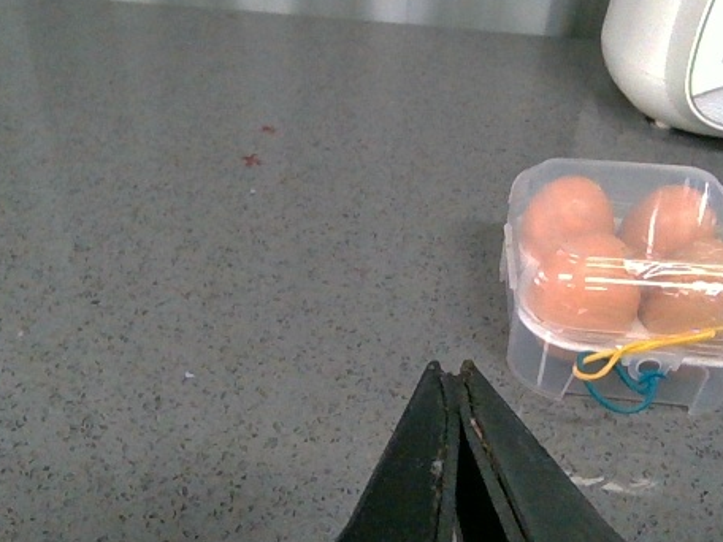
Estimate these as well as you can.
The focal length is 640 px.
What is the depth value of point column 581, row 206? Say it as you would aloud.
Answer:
Twenty-seven centimetres.
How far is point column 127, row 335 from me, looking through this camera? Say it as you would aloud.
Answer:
Twenty-eight centimetres.
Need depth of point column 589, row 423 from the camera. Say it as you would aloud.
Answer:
Twenty-five centimetres.
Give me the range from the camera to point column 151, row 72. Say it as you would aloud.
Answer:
Fifty-four centimetres.
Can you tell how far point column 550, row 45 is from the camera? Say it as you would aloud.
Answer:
Sixty-six centimetres.
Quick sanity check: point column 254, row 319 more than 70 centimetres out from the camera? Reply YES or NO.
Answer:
NO.
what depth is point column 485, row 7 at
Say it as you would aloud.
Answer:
Sixty-six centimetres.
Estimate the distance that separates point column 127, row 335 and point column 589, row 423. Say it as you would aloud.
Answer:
Nineteen centimetres.
